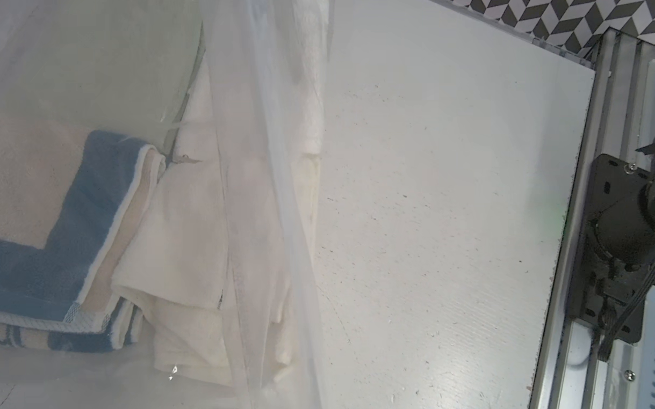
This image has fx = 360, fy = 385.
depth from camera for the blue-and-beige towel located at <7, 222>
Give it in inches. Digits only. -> 11
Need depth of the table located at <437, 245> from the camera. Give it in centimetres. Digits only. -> 37
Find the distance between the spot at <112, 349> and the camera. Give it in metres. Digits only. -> 0.27
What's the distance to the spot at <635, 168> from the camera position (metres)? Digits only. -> 0.41
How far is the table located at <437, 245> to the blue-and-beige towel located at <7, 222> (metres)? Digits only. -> 0.39
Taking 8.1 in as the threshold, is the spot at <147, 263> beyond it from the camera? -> yes
